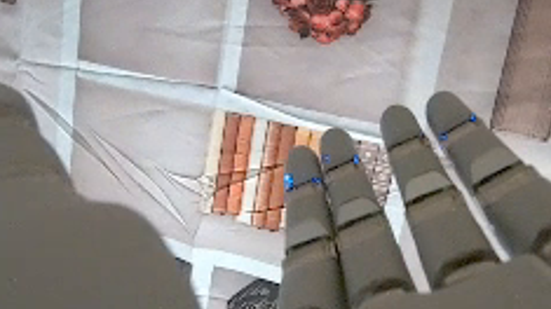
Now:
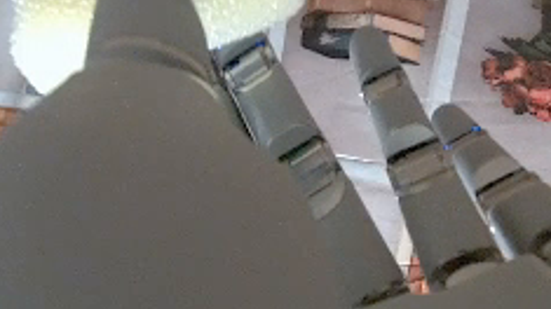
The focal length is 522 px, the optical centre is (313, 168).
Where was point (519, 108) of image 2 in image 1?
[303, 32]
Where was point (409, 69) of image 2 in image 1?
out of view
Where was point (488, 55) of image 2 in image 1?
out of view
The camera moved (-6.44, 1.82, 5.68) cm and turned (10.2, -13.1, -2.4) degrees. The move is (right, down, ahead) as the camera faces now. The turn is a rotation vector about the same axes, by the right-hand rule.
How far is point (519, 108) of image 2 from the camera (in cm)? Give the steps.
In image 1: (303, 32)
Lens distortion: small, but non-square pixels can throw off triangulation
Depth by eye: about 43.6 cm
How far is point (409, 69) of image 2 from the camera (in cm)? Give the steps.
In image 1: out of view, so can't triangulate
Depth by eye: about 47.0 cm
